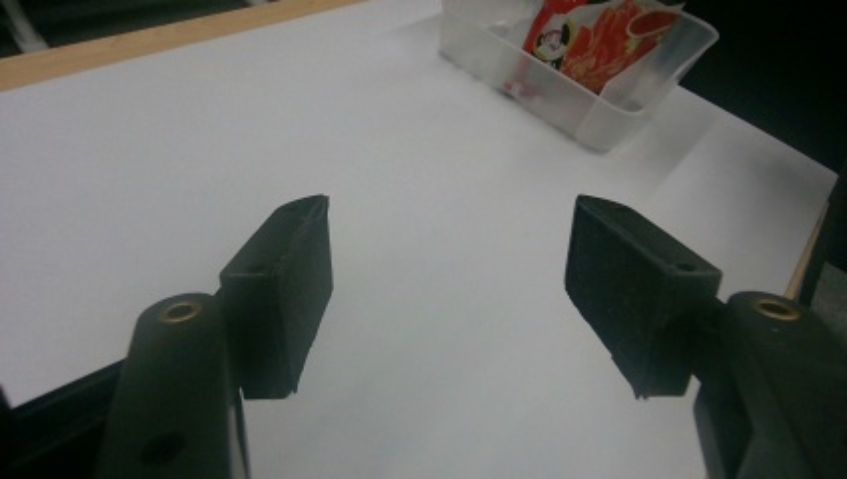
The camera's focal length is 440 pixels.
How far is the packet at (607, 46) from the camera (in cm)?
41.0
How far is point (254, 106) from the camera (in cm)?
35.9
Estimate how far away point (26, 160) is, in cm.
28.2
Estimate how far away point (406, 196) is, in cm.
32.7
